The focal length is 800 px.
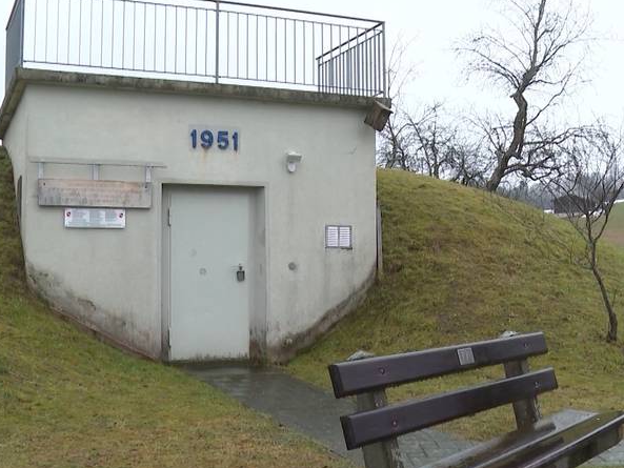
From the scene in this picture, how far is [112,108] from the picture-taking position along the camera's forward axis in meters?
10.9

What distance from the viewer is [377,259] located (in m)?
12.6

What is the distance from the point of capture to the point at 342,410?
7905 mm

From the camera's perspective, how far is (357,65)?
12.6 metres

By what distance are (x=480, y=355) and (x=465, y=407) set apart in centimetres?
37

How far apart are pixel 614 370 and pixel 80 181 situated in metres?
7.28

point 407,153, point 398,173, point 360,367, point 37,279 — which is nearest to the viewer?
point 360,367

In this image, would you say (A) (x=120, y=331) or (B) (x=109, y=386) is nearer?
(B) (x=109, y=386)

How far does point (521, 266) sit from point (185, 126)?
5.95 m

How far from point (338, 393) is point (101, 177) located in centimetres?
823

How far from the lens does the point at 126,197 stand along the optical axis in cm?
1085

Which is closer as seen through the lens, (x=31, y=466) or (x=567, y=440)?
(x=567, y=440)

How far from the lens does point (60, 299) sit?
34.8 feet

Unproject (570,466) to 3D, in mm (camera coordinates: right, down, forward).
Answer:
(1356, 1219, 4102)

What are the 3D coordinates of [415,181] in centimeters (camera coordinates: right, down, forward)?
(223, -114, 1720)

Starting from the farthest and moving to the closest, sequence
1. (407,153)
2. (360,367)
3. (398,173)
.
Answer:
(407,153), (398,173), (360,367)

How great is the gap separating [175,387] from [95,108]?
412cm

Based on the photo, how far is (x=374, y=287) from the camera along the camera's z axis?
40.9ft

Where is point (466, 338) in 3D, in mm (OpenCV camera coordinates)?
(2146, 1444, 10960)

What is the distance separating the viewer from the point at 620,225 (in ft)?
164

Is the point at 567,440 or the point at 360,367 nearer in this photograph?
the point at 360,367

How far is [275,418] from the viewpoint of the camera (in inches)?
298

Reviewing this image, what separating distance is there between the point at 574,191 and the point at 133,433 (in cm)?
728
